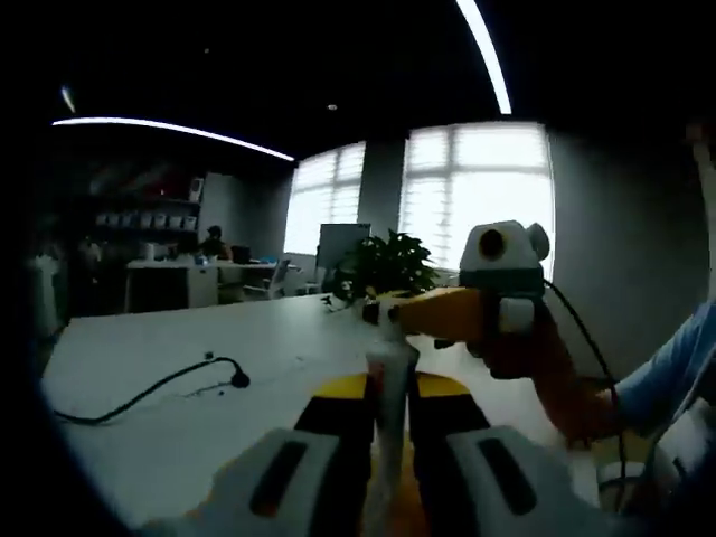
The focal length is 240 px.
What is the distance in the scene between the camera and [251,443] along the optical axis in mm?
216

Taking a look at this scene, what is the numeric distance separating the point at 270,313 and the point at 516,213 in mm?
2329

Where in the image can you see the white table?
(168, 368)

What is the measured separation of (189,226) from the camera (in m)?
3.439

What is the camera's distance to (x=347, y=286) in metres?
0.963

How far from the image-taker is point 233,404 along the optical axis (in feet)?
0.933

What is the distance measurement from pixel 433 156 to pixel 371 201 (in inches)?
39.06

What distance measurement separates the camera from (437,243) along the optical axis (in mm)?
2567

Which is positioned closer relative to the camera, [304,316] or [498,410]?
[498,410]

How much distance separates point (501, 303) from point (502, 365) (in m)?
0.086

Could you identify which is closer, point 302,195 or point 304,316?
point 304,316

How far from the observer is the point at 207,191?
367.5cm

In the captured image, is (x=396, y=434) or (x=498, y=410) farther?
(x=498, y=410)

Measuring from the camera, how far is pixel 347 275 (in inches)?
37.25

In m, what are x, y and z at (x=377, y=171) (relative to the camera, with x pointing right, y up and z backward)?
(-0.078, 1.369, -2.921)

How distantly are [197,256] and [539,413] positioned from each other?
3246mm

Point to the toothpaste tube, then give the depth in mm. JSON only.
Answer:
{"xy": [388, 387], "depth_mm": 97}

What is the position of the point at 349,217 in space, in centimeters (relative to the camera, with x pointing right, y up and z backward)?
(-47.3, 80.1, -321.0)

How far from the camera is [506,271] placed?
0.178 metres
